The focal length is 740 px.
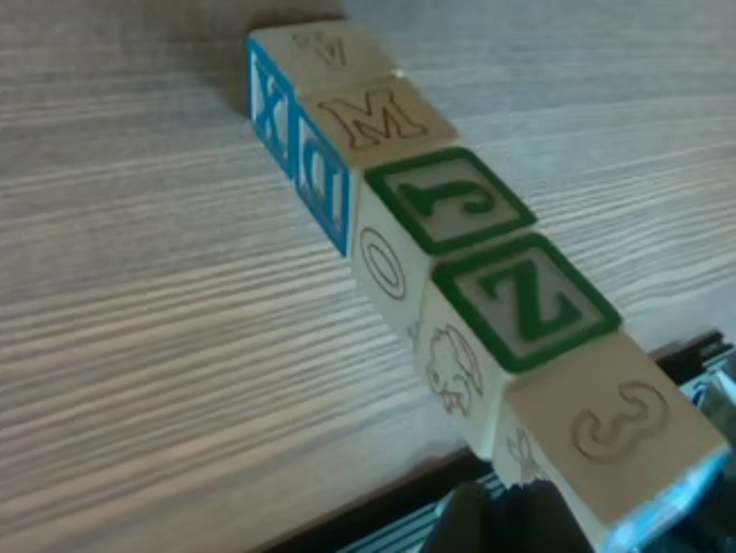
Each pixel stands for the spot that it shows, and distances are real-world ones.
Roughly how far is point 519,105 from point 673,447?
0.172 metres

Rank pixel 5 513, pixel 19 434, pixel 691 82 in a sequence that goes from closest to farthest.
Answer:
pixel 19 434 → pixel 5 513 → pixel 691 82

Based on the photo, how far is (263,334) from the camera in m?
0.287

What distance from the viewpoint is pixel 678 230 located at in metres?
0.411

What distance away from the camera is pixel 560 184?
316 millimetres

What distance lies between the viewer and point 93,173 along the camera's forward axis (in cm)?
20.6

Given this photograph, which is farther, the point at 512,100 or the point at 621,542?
the point at 512,100

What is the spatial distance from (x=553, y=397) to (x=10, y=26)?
0.455 ft

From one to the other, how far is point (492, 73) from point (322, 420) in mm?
182

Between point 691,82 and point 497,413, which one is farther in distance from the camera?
point 691,82

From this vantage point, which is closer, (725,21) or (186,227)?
(186,227)

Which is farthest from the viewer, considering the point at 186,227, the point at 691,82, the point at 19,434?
the point at 691,82

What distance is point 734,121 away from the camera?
1.175 feet

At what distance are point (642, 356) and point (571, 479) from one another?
0.030 m

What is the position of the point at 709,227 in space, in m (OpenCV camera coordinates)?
(0.215, -0.030, 0.433)

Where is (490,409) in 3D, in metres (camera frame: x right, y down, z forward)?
(0.024, 0.025, 0.139)

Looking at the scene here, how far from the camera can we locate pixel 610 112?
0.297 m

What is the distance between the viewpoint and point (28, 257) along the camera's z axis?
0.705 ft

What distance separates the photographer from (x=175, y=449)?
309 mm

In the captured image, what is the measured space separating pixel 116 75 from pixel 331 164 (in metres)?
0.059

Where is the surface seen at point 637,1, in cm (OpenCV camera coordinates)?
(10.0, -10.3, 25.9)

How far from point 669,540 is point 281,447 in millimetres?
288

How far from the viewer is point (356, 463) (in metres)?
0.401
